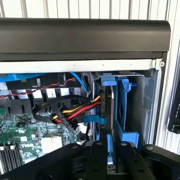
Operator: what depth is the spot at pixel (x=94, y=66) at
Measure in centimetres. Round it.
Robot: 14 cm
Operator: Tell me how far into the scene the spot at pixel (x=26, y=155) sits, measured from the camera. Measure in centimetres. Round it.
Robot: 34 cm
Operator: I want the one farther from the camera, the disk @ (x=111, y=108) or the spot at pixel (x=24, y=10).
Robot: the spot at pixel (x=24, y=10)
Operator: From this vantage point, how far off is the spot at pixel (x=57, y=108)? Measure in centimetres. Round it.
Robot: 23 cm
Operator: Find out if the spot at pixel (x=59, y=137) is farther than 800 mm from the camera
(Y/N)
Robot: N
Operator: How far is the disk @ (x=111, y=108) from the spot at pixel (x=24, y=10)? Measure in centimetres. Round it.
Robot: 25 cm
